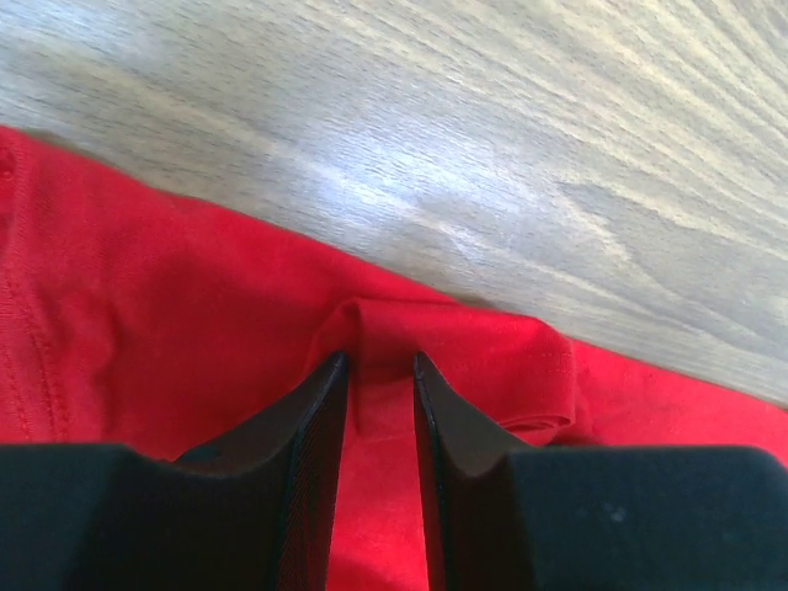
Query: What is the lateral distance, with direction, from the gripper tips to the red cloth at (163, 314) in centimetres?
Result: left: 5.4 cm
